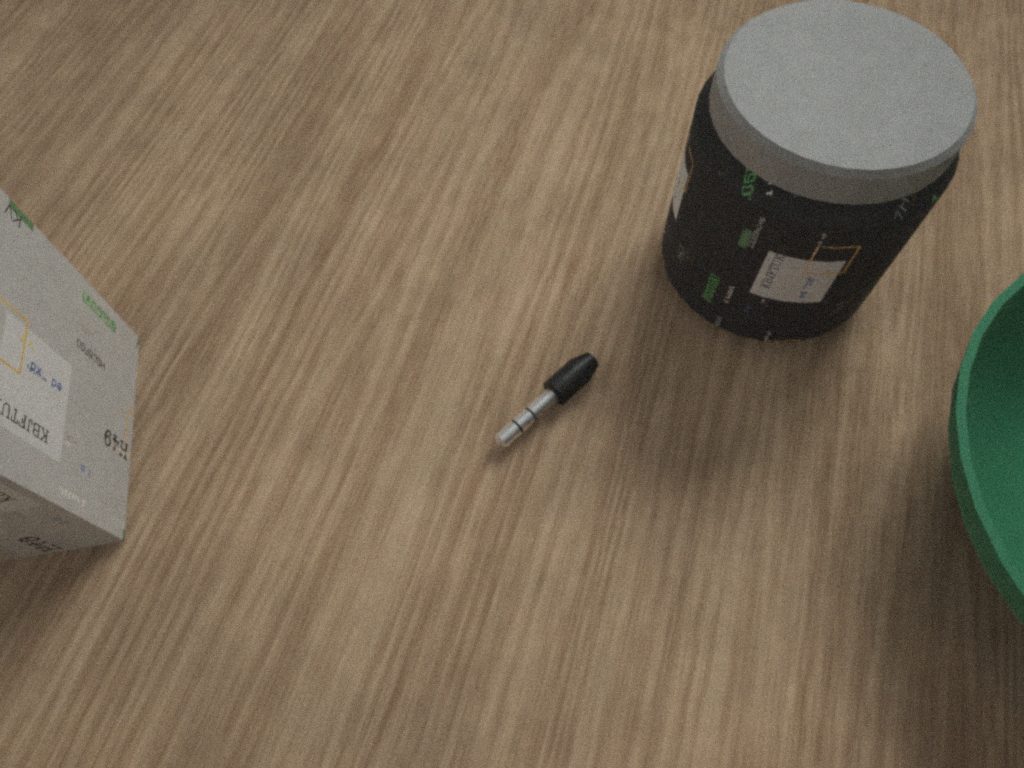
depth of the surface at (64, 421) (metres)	0.243
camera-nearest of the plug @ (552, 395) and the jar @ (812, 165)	jar
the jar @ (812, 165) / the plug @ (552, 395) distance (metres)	0.122
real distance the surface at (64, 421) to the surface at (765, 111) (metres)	0.250
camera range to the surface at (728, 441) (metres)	0.283
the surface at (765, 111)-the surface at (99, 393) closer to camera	surface at (765, 111)
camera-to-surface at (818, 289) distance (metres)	0.263
